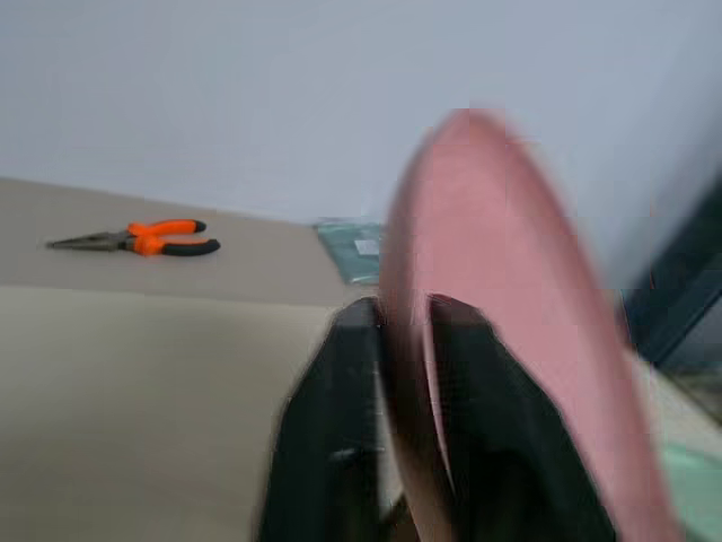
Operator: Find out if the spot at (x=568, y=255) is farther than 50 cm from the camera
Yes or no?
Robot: No.
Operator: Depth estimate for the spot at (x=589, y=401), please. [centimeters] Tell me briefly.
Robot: Approximately 21.5 cm.
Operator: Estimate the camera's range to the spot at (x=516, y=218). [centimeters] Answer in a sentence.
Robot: I'd say 20.8 cm.
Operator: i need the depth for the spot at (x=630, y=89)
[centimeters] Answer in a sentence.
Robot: The spot at (x=630, y=89) sits about 76.8 cm away.
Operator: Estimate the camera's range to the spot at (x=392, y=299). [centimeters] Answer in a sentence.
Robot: I'd estimate 8.7 cm.
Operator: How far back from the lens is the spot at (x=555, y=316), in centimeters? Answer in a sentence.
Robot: That's 22.0 cm.
